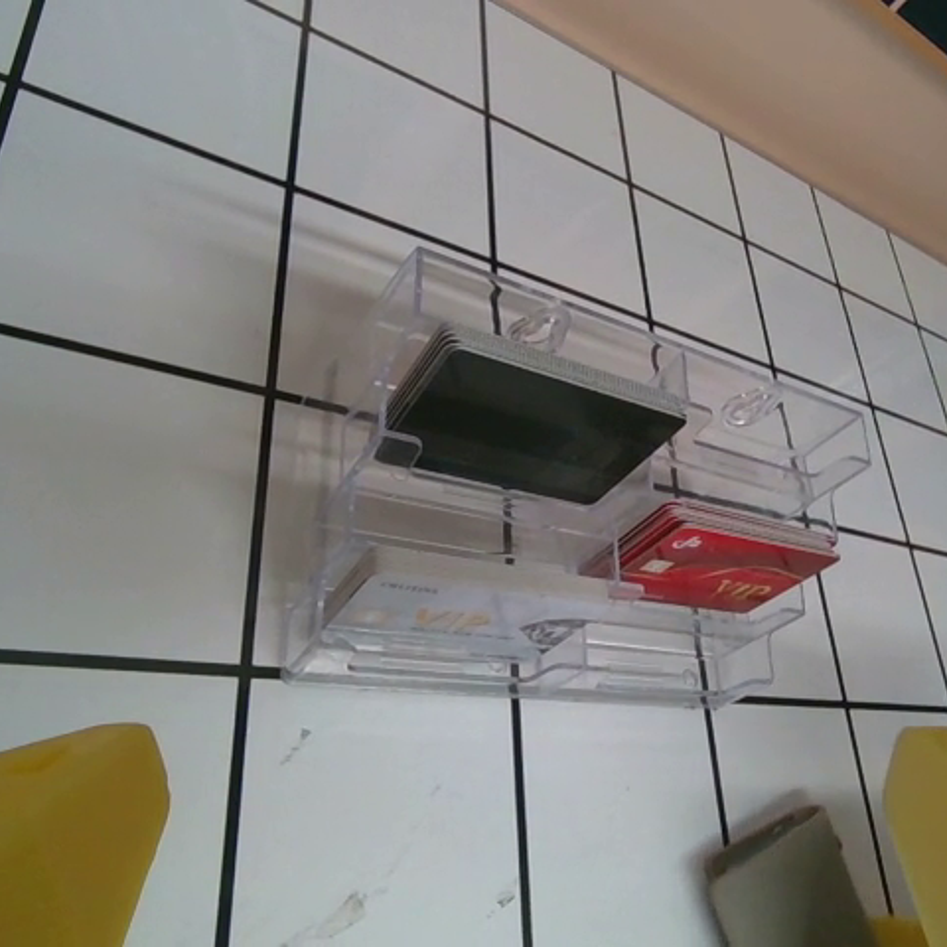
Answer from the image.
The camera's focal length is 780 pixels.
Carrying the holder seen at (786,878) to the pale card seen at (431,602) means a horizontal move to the left in the frame.
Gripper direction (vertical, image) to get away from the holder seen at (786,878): up.
